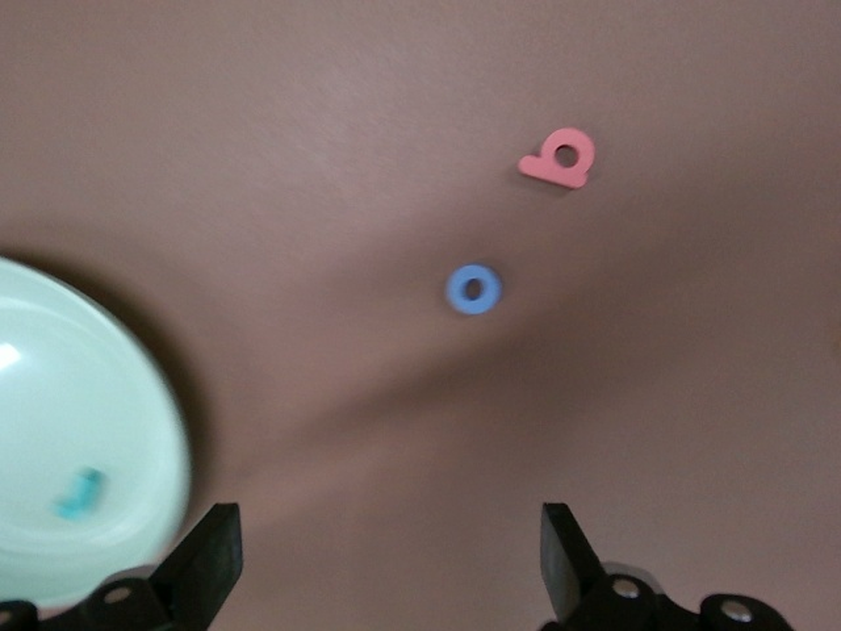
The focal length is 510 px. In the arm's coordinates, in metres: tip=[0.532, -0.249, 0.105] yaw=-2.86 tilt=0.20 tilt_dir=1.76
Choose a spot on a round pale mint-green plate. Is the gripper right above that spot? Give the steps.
Round pale mint-green plate: pixel (95, 454)
Spot straight below the gripper: (408, 378)
Gap right in the picture ≈ -0.174 m
Gap up in the picture ≈ -0.039 m
Picture right, in the arm's axes = (cos(yaw), sin(yaw)) = (cos(-2.86), sin(-2.86)) = (-0.961, -0.278)
Picture up, in the arm's axes = (-sin(yaw), cos(yaw)) = (0.278, -0.961)
Move = gap right × picture right + gap up × picture up = -0.174 × (-0.961, -0.278) + (-0.039) × (0.278, -0.961) = (0.156, 0.086) m
Goal = tip + move = (0.532, -0.249) + (0.156, 0.086) = (0.688, -0.163) m
Length of the move = √(0.156² + 0.086²) = 0.178 m
Lined up (within 0.02 m)? 0.178 ≥ 0.02, so no
